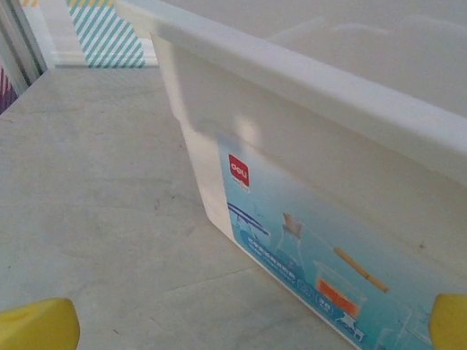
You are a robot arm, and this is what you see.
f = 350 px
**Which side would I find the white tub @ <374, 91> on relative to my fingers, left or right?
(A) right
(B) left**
(A)

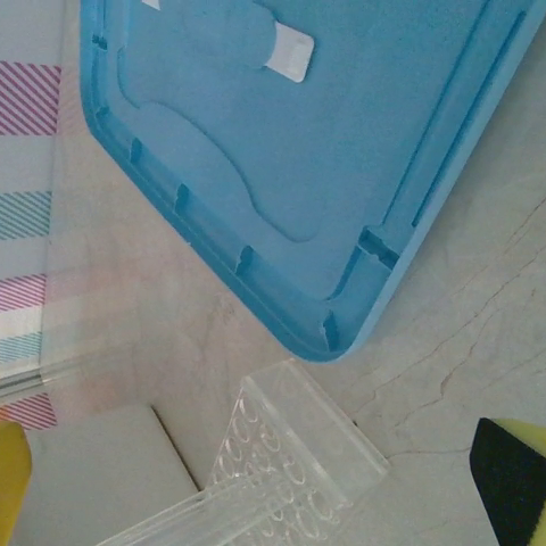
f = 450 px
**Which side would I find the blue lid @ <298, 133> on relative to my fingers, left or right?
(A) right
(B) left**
(A)

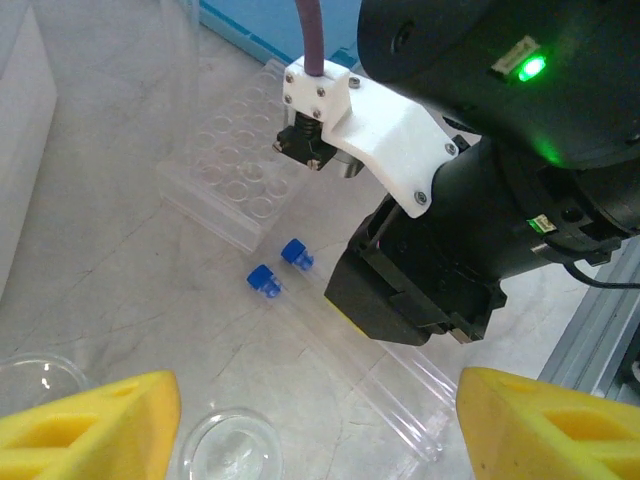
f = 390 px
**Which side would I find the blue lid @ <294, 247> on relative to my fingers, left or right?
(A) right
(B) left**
(B)

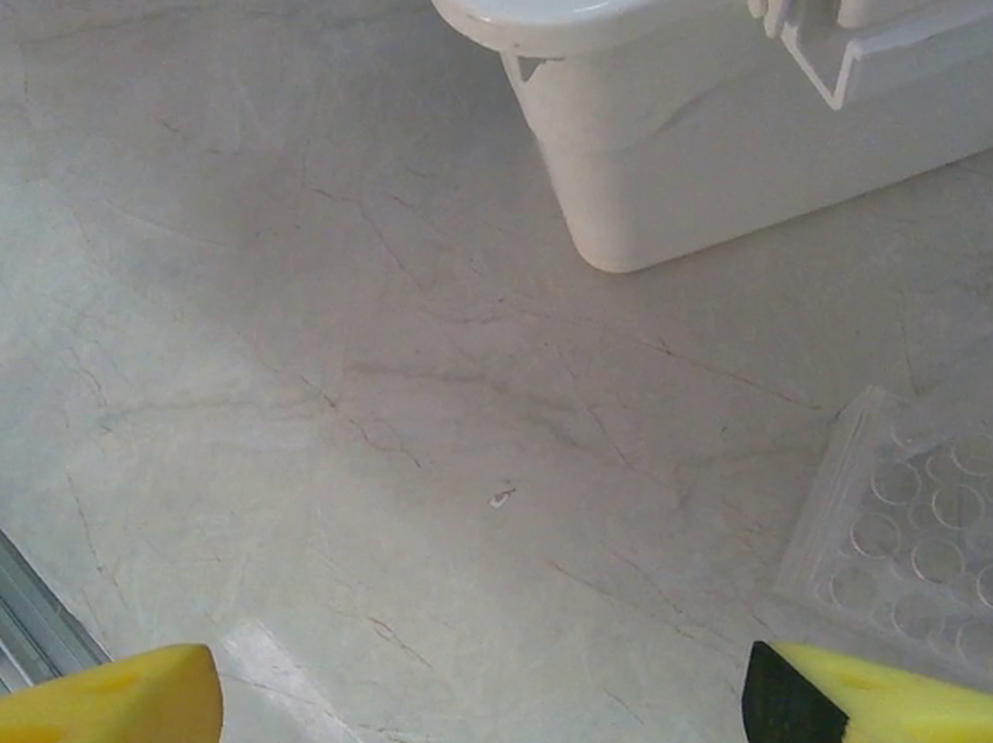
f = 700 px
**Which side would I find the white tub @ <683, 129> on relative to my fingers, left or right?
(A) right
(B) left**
(A)

